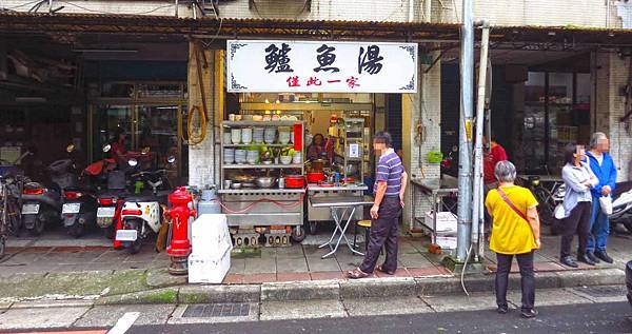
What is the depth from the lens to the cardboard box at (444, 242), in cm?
800.0
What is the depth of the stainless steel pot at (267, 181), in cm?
851.6
